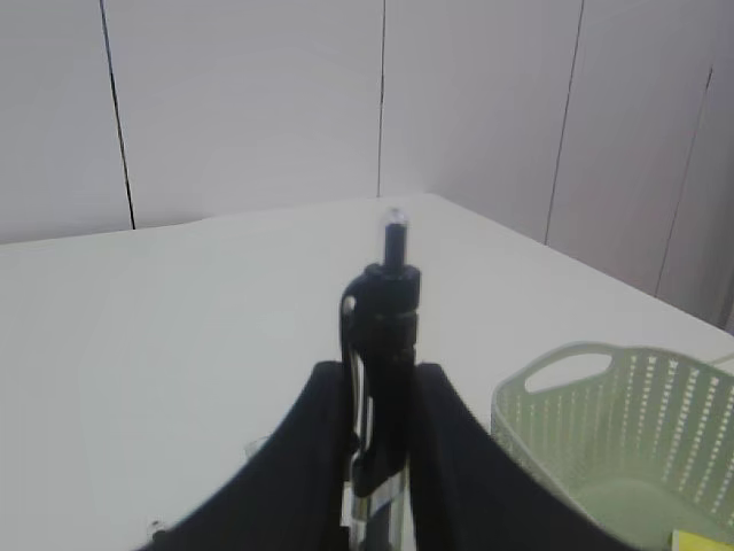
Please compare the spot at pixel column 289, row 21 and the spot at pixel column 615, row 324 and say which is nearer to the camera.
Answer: the spot at pixel column 615, row 324
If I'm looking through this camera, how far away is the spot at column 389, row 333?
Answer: 10.8 centimeters
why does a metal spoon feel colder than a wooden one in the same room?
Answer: metal conducts heat away from your hand faster than wood does.
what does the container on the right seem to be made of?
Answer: it seems to be made of plastic.
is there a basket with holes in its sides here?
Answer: yes, on the right
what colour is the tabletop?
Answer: the tabletop is white.
